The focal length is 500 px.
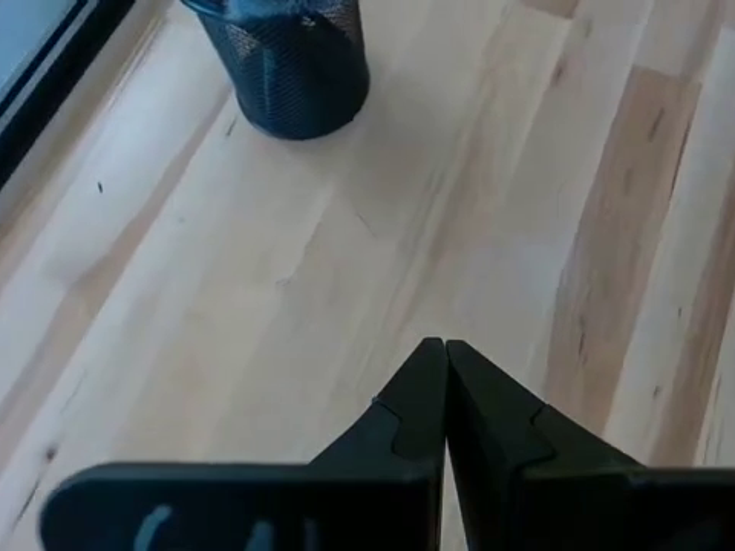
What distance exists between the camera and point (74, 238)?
11.43 inches

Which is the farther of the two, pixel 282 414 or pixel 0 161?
pixel 0 161

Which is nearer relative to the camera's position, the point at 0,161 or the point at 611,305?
the point at 611,305

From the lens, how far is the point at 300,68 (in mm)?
252

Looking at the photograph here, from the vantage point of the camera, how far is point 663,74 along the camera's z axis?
0.951 ft

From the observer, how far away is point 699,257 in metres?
0.253

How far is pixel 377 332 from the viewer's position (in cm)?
25.7

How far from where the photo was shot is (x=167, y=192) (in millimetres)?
294

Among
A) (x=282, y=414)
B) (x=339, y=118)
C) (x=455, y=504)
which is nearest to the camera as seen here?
(x=455, y=504)

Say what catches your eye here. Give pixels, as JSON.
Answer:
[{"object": "mesh cup", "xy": [285, 61]}]

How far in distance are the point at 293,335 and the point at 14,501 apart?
15.2cm

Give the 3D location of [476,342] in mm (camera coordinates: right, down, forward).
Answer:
(56, 34, 251)

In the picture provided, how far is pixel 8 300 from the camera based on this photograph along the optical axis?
0.282 m

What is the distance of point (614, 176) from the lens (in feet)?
0.892

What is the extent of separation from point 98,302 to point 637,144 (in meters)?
0.315

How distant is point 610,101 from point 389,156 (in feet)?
0.450

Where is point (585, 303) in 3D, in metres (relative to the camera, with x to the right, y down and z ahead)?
(0.114, 0.015, 0.251)

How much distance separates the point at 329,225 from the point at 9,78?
217mm
